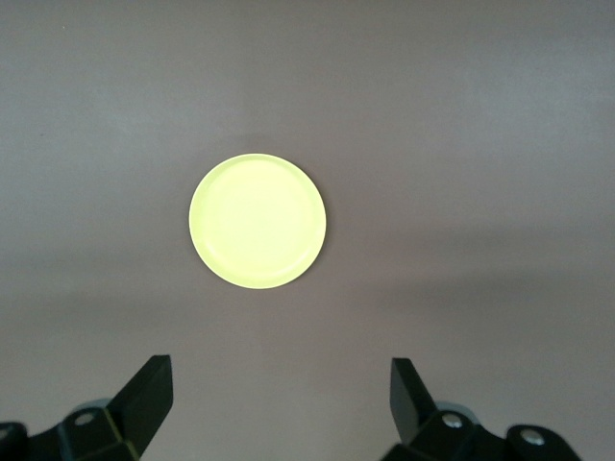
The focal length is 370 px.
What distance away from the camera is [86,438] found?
98mm

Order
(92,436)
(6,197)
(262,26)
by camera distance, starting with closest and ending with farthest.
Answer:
(92,436) < (262,26) < (6,197)

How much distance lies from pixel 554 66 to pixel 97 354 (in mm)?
764

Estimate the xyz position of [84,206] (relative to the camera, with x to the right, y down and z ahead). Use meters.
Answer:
(-0.319, -0.037, 0.522)

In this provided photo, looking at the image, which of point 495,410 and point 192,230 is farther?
point 495,410

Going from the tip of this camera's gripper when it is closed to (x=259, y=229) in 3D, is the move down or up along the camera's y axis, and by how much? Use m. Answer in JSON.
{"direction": "up", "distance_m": 0.064}

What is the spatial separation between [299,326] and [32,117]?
470 mm

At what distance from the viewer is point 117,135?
0.50 meters

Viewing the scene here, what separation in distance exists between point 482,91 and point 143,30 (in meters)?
0.45

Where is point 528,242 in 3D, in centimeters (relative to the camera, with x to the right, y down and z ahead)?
(30.8, 1.5, 52.1)

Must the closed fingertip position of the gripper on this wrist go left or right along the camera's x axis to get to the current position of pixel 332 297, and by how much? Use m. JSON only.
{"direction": "right", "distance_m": 0.044}

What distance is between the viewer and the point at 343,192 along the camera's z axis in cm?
51.3

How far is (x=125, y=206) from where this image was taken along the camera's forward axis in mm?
521

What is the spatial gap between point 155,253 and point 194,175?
0.417 feet

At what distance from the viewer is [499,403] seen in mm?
566

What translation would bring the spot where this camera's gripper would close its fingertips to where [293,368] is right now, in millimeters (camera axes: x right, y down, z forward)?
(-14, 147, 398)

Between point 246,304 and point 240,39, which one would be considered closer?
point 240,39

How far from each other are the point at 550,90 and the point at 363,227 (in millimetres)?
303

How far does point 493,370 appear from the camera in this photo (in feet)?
1.82

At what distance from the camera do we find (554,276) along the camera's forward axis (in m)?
0.53

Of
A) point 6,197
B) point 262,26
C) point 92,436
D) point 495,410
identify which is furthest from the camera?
point 495,410

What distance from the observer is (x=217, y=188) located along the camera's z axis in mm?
508

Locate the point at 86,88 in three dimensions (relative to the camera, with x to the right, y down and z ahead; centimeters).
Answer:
(-29.9, -19.2, 49.4)

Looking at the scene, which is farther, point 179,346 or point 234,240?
point 179,346

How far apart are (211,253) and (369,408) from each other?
338 millimetres

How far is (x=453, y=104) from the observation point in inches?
19.29

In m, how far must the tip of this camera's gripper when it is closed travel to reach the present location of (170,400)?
0.05
